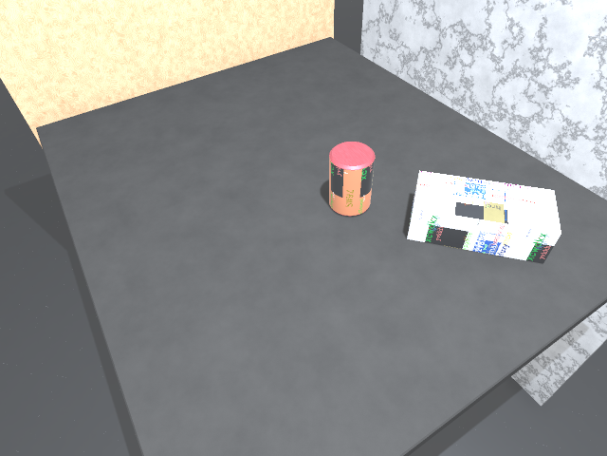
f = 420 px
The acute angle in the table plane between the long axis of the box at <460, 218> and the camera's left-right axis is 16°.
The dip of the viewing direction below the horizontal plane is 47°.
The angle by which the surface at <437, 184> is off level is 0°.
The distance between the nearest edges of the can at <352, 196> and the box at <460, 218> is 2.9 inches.
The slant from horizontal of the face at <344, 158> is 0°.
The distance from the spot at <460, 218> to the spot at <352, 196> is 6.8 inches.
